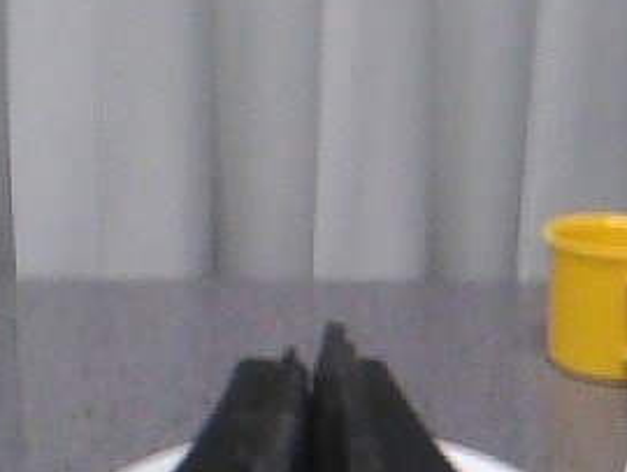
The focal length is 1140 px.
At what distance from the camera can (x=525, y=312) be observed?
27.50 inches

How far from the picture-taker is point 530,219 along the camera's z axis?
0.76 m

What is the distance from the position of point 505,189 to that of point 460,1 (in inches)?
5.07

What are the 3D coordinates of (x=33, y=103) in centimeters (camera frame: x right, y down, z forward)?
(-18.0, -8.5, 72.9)

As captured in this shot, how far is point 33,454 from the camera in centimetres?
49.6

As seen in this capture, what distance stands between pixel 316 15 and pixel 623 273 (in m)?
0.28

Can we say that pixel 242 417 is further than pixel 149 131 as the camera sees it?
No

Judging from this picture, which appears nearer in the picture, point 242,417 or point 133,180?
point 242,417

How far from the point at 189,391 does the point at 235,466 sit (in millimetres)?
477

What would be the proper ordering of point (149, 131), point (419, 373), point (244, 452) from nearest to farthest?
point (244, 452)
point (419, 373)
point (149, 131)

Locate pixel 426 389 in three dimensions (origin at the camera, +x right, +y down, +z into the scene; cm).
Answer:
(5.6, 7.6, 57.2)

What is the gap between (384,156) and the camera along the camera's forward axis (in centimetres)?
74.4

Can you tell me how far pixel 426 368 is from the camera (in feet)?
1.97

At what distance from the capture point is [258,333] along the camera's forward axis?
2.163ft

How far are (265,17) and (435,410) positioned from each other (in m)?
0.30

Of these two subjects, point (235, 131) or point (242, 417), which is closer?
point (242, 417)

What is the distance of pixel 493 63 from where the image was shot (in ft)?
2.43

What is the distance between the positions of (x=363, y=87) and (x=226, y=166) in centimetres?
10.6

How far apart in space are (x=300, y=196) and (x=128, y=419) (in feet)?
0.86

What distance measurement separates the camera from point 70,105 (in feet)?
2.40

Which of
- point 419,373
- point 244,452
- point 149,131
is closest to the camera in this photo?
point 244,452

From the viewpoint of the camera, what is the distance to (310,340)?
2.119ft

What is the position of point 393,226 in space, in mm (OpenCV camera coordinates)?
(53, -6, 756)
